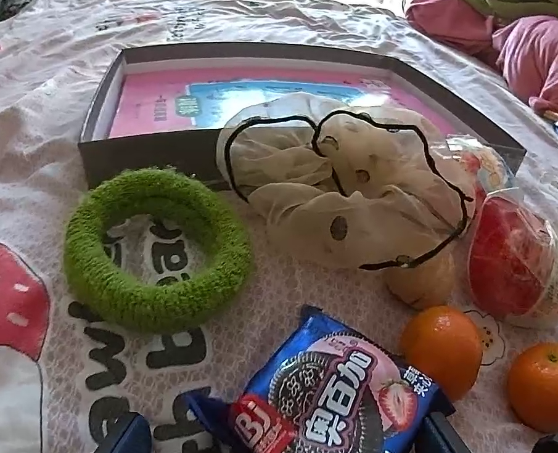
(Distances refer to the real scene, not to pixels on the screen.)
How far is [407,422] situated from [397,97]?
346 mm

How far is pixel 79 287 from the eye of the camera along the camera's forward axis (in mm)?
121

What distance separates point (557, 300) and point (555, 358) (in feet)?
0.092

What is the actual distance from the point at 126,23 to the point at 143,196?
51.3 centimetres

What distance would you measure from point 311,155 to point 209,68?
253 millimetres

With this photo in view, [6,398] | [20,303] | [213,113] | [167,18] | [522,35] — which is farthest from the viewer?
[522,35]

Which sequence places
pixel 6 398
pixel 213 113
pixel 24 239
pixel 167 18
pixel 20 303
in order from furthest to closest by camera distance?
pixel 167 18 > pixel 213 113 > pixel 24 239 > pixel 20 303 > pixel 6 398

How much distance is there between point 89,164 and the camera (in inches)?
6.91

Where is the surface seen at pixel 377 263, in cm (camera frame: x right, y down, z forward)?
(3.8, 1.4, 14.5)

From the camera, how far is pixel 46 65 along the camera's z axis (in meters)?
0.353

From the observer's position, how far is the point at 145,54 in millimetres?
342

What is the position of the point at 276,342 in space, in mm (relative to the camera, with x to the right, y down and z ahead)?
(-1, 43, 136)

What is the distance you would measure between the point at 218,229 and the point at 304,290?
0.140 feet

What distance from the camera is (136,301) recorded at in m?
0.116

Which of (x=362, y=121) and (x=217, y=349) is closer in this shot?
(x=217, y=349)

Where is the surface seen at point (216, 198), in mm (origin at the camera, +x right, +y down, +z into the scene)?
(-26, -12, 159)

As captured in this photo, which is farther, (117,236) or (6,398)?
(117,236)

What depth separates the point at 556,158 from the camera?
379 millimetres

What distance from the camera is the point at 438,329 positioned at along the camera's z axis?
0.122m

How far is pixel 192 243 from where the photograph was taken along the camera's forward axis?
0.163 m

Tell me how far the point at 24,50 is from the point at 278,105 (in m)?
0.462

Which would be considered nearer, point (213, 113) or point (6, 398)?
point (6, 398)

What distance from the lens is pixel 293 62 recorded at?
0.390 m
